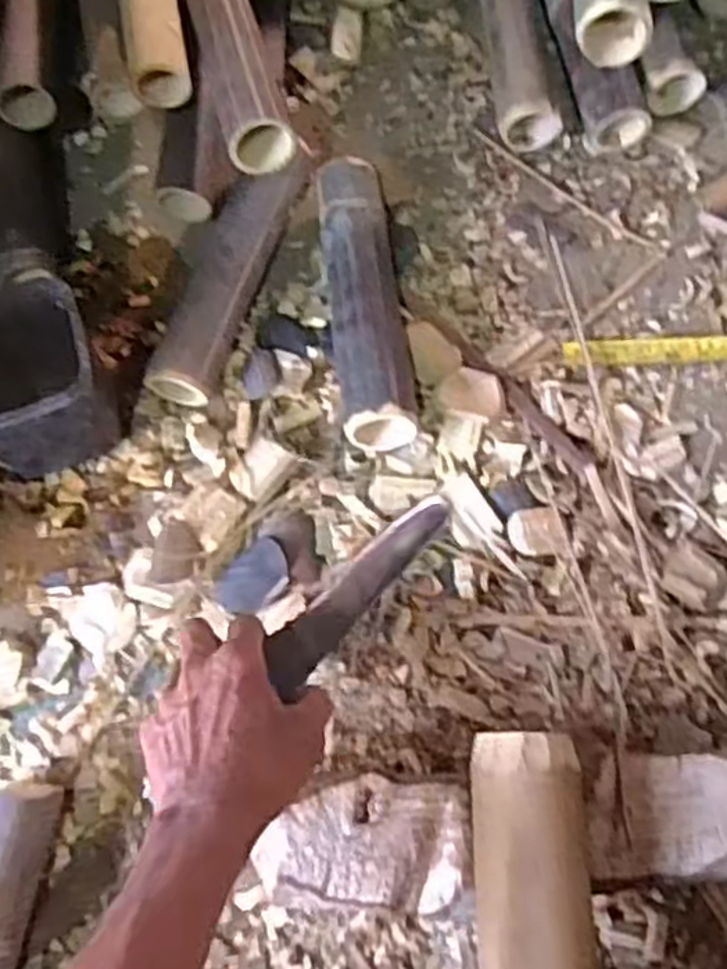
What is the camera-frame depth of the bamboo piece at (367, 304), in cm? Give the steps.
Edge pixels: (340, 157), (386, 453)
Physical size across the view ≈ 25.2 cm
Size in the image = √((386 - 340)² + (453 - 157)²) = 300 px
Focal length ≈ 880 px
Depth = focal length × physical size / size in the image = 880 × 25.2 / 300 = 73.9 cm
